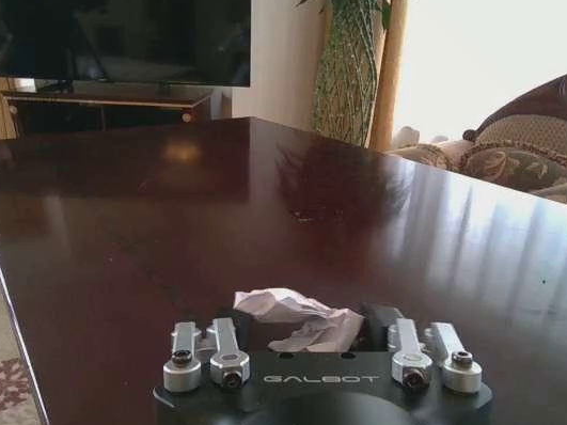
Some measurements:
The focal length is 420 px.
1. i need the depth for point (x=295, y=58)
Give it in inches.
104.6
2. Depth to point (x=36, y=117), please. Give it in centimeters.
223.8
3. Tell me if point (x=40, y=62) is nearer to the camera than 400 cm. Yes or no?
Yes
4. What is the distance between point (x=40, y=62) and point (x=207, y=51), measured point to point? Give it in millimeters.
884
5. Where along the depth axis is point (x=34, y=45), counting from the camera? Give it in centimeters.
216.2
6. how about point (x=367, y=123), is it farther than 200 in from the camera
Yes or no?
No
